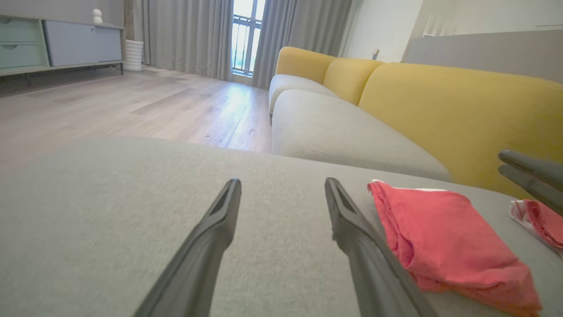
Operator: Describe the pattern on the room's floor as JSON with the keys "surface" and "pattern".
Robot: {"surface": "floor", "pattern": "wood grain"}
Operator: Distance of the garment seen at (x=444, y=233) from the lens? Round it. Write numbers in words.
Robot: Twenty-two centimetres.
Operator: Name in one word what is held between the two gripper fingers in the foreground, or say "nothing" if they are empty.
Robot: Nothing
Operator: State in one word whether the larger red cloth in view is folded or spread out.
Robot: Folded
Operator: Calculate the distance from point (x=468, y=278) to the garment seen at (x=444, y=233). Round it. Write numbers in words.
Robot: Five centimetres.
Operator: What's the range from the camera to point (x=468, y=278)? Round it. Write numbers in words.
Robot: Eighteen centimetres.
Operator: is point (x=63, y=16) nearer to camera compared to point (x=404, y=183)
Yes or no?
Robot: No.
